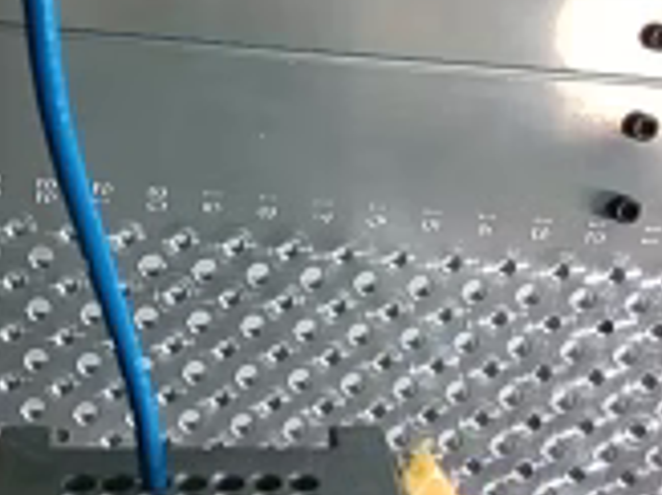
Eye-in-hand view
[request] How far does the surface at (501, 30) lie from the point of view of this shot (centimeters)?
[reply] 43.8 cm
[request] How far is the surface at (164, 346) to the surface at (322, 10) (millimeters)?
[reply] 133 mm
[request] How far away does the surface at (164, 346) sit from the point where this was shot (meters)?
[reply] 0.450 m
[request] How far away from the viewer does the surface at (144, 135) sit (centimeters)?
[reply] 43.0 cm
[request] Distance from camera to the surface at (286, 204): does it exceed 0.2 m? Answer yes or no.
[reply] yes
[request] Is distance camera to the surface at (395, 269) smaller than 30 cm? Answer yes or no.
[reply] no
